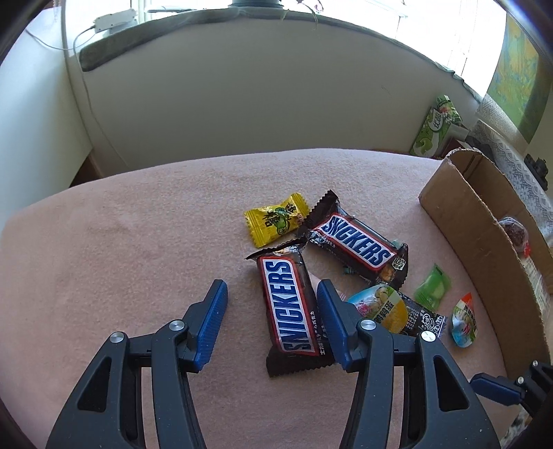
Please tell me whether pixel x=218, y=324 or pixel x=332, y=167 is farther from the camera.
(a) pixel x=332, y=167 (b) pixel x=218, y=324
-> a
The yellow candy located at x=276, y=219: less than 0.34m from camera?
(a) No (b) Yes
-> b
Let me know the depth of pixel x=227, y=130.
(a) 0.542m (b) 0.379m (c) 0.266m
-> a
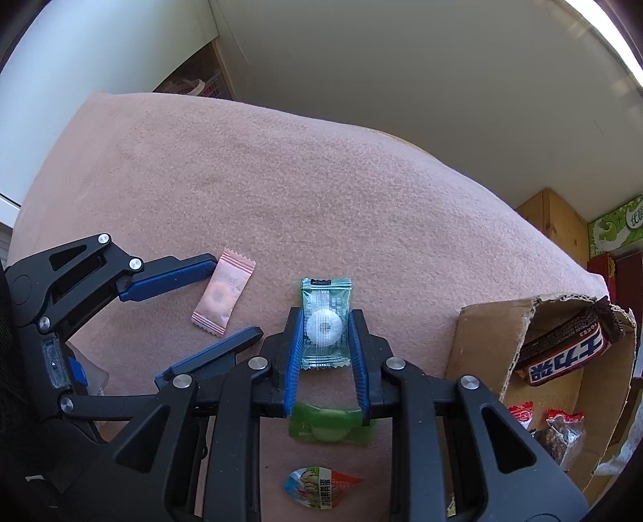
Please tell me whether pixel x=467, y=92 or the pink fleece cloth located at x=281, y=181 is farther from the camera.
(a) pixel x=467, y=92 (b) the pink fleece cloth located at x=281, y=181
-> a
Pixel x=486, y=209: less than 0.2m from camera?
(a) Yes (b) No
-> a
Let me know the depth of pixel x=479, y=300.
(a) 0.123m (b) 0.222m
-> a
